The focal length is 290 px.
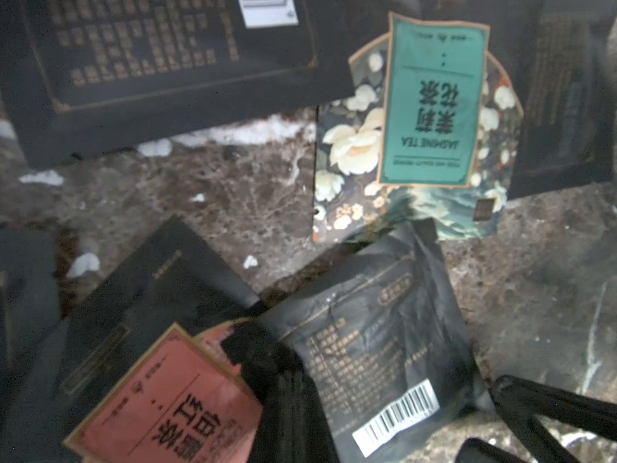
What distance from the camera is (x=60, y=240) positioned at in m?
0.072

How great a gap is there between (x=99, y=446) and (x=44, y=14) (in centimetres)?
10.1

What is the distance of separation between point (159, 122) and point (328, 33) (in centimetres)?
5.4

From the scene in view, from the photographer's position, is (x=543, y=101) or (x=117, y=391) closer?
(x=117, y=391)

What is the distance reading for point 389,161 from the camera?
96 millimetres

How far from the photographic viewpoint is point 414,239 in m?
0.098

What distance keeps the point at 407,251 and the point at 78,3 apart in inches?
4.22

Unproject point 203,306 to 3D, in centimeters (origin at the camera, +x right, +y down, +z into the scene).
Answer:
(-3.1, 2.1, 8.4)

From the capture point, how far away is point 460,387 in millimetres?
114

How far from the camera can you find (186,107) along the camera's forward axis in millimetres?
74

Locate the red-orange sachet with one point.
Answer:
[162,411]

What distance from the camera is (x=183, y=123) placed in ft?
0.244

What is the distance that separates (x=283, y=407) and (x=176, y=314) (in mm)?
38

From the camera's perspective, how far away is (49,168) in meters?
0.068

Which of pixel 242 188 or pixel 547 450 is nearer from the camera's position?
pixel 242 188

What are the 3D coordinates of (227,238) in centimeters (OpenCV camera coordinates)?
(-2.5, 0.2, 8.6)

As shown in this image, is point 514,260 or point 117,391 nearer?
point 117,391

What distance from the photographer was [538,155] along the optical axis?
11.8 centimetres
